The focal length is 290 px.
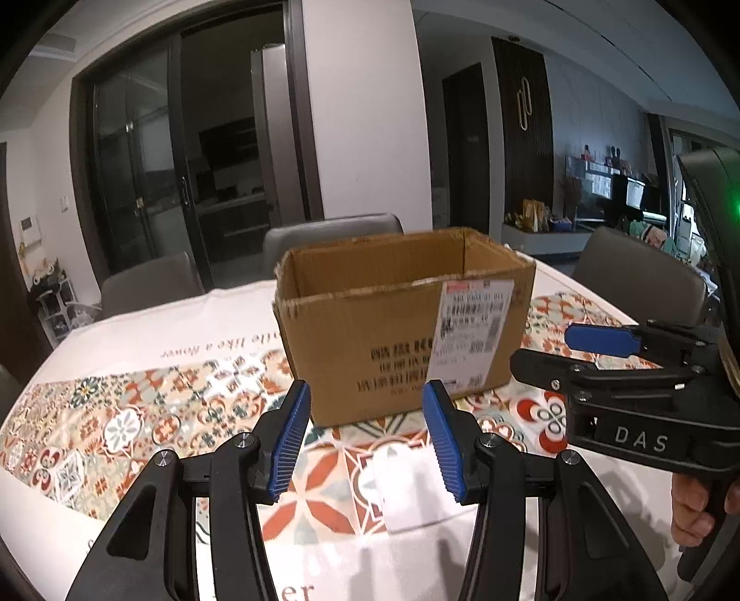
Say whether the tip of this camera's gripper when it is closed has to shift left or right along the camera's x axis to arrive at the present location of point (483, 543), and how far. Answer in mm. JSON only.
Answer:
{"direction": "right", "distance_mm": 26}

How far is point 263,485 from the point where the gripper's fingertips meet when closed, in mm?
73

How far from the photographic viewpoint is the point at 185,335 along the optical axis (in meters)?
0.476

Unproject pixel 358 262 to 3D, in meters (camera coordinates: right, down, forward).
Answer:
(-0.010, -0.063, 0.346)

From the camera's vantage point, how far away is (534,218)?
204.8cm

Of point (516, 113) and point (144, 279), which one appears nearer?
point (144, 279)

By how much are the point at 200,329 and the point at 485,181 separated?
2929 millimetres

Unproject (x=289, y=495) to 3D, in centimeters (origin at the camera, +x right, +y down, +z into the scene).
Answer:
(-7.0, 16.4, 21.4)

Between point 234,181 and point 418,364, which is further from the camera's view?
point 234,181

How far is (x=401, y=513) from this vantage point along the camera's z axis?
19.1cm

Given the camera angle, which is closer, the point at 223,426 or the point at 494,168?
the point at 223,426

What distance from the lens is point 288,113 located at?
117.9 centimetres

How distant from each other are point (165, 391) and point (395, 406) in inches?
13.25

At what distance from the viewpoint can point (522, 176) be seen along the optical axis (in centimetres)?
218.3

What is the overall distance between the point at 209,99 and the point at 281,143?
239.0cm

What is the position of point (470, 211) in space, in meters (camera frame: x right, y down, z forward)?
(1.212, -1.202, 3.031)

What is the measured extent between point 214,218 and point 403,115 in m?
2.642

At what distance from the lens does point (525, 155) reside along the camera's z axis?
207.1 centimetres

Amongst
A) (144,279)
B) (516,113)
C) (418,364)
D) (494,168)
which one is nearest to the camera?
(418,364)

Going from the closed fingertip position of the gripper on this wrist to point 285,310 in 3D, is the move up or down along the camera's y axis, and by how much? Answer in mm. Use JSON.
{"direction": "up", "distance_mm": 38}

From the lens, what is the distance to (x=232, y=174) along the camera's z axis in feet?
9.587

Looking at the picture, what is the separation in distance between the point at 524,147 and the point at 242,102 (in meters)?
3.108

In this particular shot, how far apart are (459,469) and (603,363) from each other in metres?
0.389

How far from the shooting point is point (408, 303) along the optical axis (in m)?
0.219

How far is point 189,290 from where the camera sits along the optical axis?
65.6 centimetres

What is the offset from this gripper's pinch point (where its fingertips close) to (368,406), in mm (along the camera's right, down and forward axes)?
(2, 55, 140)

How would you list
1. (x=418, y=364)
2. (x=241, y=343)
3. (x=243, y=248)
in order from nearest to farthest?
(x=418, y=364)
(x=241, y=343)
(x=243, y=248)
